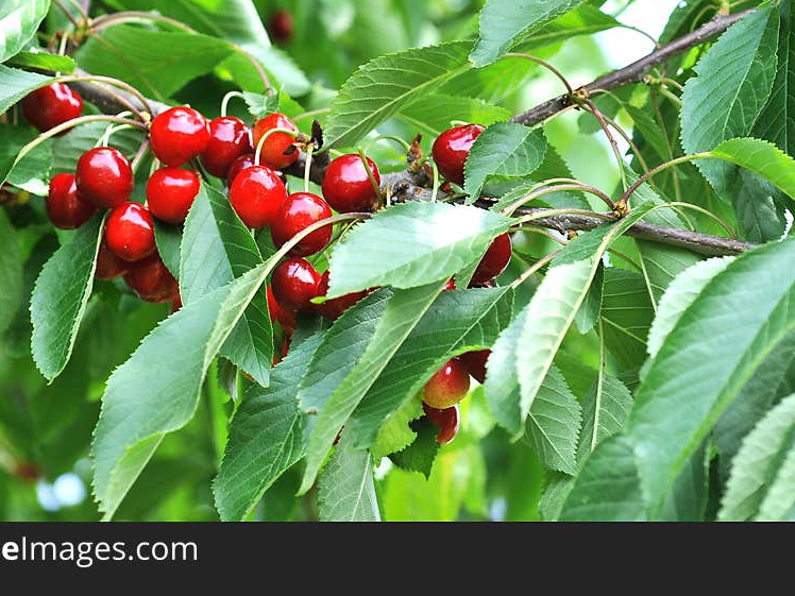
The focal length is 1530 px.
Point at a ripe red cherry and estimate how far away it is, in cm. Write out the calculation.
Position in the image: (301, 220)
Endpoints: (292, 254), (310, 193)
Apparent size = √((310 − 292)² + (254 − 193)²) = 64 px
True size ≈ 2.1 cm
Depth = focal length × true size ÷ apparent size = 1530 × 2.1 ÷ 64 = 50.2 cm
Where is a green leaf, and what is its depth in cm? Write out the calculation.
Position in the image: (219, 269)
Endpoints: (198, 192), (264, 384)
Apparent size = √((264 − 198)² + (384 − 192)²) = 203 px
True size ≈ 6.6 cm
Depth = focal length × true size ÷ apparent size = 1530 × 6.6 ÷ 203 = 49.7 cm
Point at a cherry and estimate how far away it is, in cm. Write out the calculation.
Position in the image: (257, 196)
Endpoints: (255, 227), (259, 166)
Apparent size = √((259 − 255)² + (227 − 166)²) = 61 px
True size ≈ 2.1 cm
Depth = focal length × true size ÷ apparent size = 1530 × 2.1 ÷ 61 = 52.7 cm
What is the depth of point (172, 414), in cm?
44.2
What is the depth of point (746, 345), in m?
0.406
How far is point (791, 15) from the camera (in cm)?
54.3
